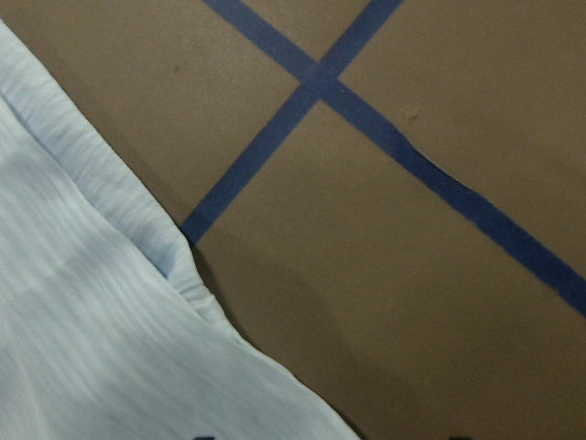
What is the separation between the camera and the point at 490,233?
5.94 inches

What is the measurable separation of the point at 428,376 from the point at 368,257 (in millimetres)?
47

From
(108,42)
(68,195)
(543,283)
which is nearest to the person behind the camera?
(543,283)

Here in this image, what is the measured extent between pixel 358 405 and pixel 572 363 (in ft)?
0.244

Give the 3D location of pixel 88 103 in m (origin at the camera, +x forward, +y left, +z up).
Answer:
(0.188, 0.091, 0.051)

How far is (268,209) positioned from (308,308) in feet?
0.136

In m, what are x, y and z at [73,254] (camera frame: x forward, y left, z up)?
(0.165, 0.086, -0.014)

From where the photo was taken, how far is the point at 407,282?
0.155m

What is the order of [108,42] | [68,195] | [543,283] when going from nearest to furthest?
[543,283] → [68,195] → [108,42]

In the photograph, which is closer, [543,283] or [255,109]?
[543,283]

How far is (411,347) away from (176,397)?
3.48 inches

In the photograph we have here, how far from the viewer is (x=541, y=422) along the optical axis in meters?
0.143

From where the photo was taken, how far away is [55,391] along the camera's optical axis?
0.543 ft

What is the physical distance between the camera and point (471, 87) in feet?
0.512

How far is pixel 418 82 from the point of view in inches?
6.30

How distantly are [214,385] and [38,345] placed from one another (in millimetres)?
75

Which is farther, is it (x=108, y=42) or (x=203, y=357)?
(x=108, y=42)

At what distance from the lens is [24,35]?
7.77 inches

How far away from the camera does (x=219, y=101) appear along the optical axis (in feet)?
0.577

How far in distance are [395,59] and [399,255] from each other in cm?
7.5

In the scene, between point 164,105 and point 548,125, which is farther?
point 164,105

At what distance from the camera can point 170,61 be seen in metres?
0.182

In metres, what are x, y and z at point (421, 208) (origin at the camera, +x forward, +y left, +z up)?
(0.156, -0.047, 0.004)
